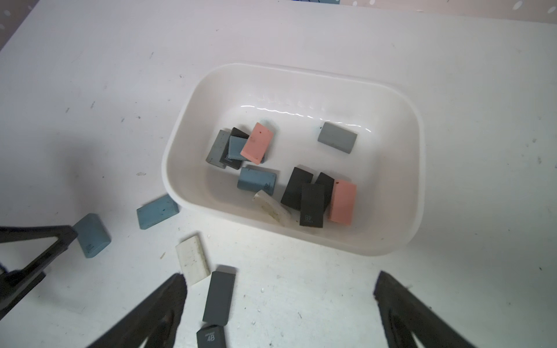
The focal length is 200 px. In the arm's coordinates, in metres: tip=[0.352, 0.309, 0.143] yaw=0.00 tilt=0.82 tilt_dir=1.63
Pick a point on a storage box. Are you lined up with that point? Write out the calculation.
Storage box: at (417, 168)
Spot straight below the gripper: (286, 264)
Gap right in the image ≈ 0.122 m
Gap up in the image ≈ 0.081 m
Image right, in the arm's axes = (cos(yaw), sin(yaw)) = (cos(0.00), sin(0.00)) = (1.000, 0.000)
Image up, in the arm's axes = (-sin(yaw), cos(yaw)) = (0.000, 1.000)
Move = gap right × image right + gap up × image up = 0.122 × (1.000, 0.000) + 0.081 × (0.000, 1.000) = (0.122, 0.081) m
New position = tip + move = (0.352, 0.309) + (0.122, 0.081) = (0.474, 0.390) m
Length of the move = √(0.122² + 0.081²) = 0.146 m
Lined up (within 0.02 m)? 0.146 ≥ 0.02, so no
